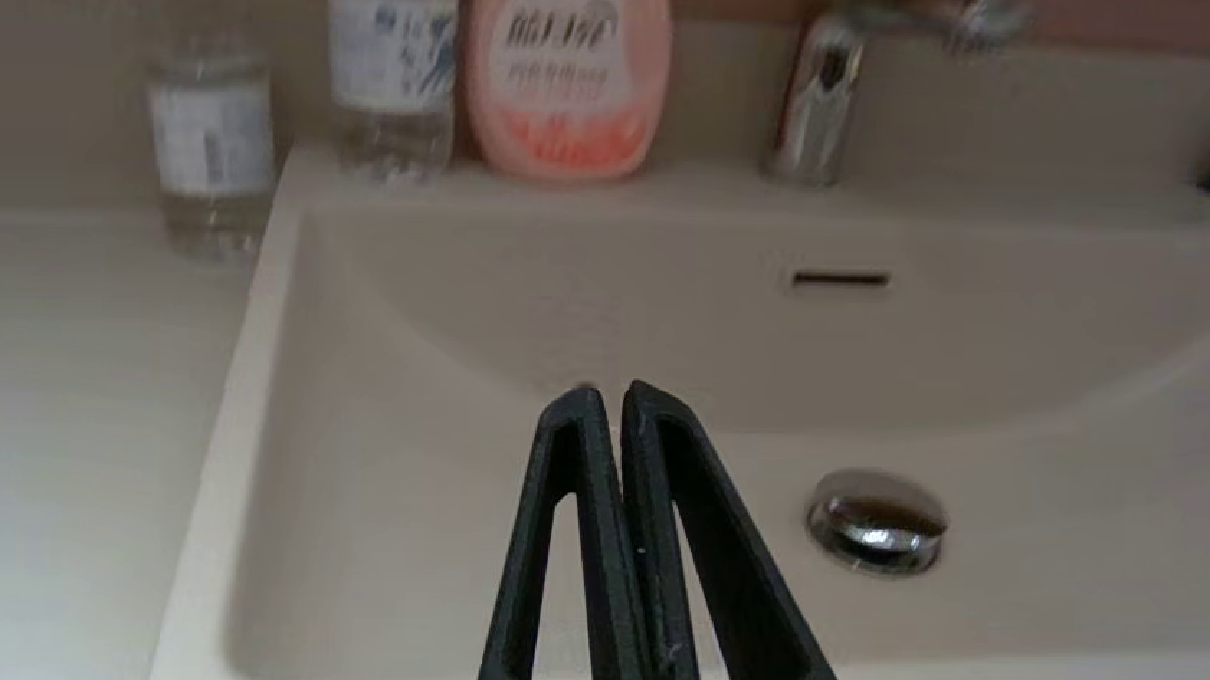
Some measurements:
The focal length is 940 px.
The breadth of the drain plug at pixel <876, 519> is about 6 cm.
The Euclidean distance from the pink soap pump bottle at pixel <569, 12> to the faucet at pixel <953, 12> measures 18 cm.
